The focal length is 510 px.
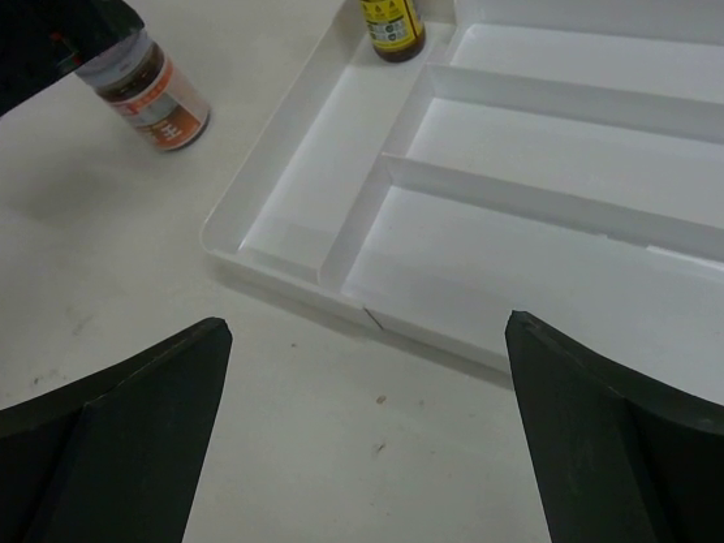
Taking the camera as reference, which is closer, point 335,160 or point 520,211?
point 520,211

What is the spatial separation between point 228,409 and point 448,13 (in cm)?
34.3

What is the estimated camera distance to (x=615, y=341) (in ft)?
0.90

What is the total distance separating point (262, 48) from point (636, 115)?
0.33 metres

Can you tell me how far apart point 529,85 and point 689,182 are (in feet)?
0.39

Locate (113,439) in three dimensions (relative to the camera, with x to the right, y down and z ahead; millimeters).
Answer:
(-42, 29, 89)

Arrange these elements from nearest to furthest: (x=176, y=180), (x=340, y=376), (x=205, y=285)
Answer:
(x=340, y=376)
(x=205, y=285)
(x=176, y=180)

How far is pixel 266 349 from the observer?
13.50 inches

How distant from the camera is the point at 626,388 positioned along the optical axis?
8.6 cm

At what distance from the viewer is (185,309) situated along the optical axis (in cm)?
37.8

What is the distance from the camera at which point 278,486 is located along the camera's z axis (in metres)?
0.30

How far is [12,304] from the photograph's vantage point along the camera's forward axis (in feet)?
1.43

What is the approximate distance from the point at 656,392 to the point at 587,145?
0.28 metres

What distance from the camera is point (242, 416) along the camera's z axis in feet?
1.08

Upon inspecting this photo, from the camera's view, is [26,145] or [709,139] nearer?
[709,139]

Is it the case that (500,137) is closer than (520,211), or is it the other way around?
(520,211)

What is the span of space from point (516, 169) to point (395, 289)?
0.11 meters

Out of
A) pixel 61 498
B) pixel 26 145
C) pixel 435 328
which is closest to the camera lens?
pixel 61 498

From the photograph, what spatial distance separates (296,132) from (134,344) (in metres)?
0.20

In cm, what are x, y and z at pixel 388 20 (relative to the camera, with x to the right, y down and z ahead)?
(2.0, -18.6, 37.3)

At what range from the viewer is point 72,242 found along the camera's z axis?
0.45m

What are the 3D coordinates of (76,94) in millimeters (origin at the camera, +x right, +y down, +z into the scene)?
(-299, -186, 541)

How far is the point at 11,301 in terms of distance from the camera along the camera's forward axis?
17.27 inches
